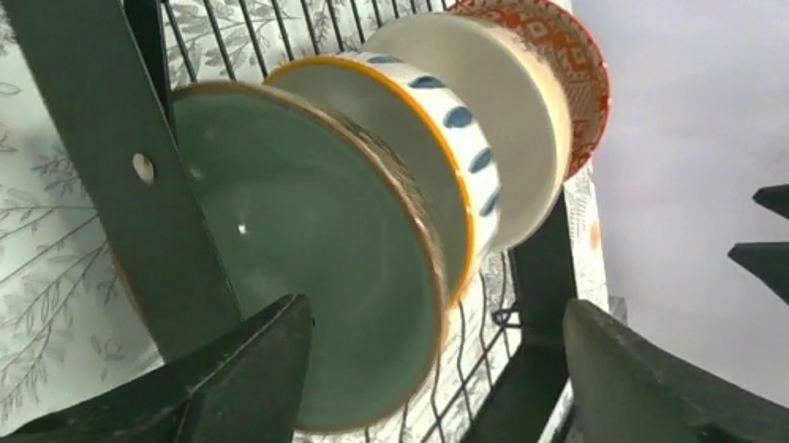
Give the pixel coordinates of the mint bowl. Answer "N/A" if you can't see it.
(304, 249)
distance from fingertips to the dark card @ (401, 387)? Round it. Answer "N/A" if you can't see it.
N/A
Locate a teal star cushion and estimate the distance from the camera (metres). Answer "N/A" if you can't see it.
N/A
